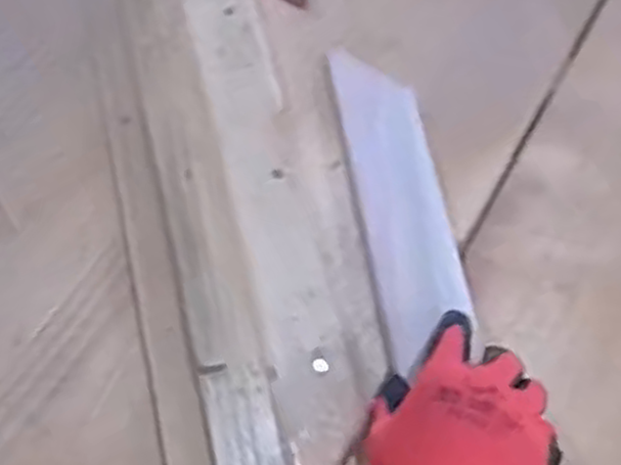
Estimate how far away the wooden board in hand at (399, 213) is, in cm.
57.7
